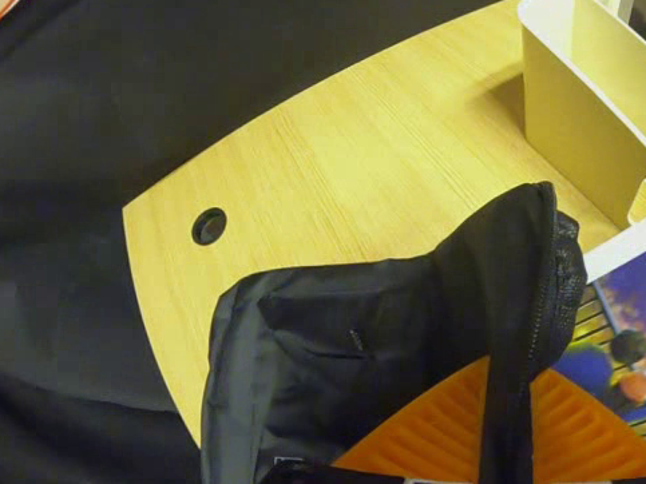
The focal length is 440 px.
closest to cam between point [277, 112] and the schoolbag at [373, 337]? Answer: The schoolbag at [373, 337]
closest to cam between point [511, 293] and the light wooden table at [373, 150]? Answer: Point [511, 293]
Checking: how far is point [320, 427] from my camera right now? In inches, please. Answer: Roughly 13.1 in
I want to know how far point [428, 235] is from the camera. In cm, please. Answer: Roughly 43.3 cm
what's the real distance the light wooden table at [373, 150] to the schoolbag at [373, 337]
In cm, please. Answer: Roughly 27.3 cm
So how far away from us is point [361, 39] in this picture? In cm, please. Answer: Roughly 54.6 cm
